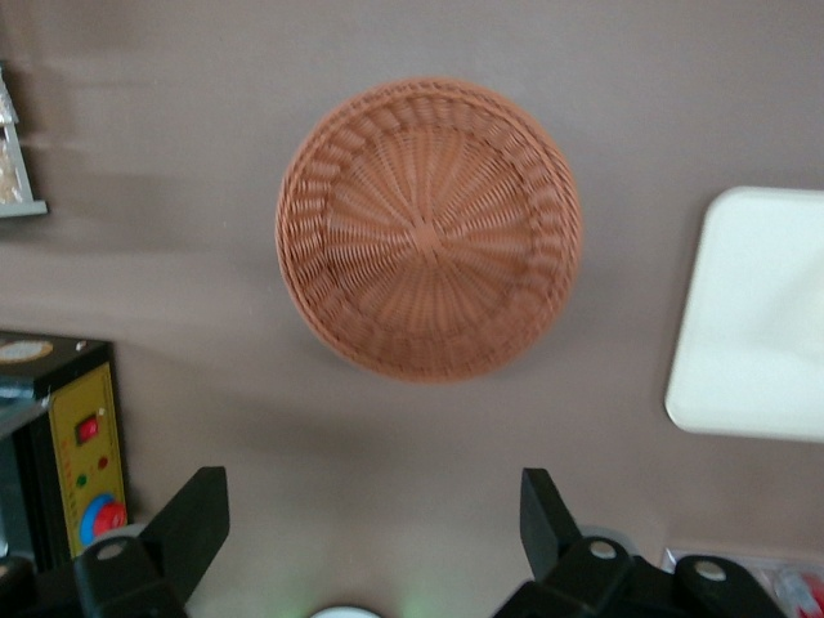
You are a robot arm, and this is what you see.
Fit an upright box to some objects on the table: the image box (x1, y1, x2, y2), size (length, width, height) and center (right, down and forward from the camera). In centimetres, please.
1. round wicker basket: [276, 79, 581, 381], [28.3, 28.0, 5.5], [1.5, -6.9, 50.2] cm

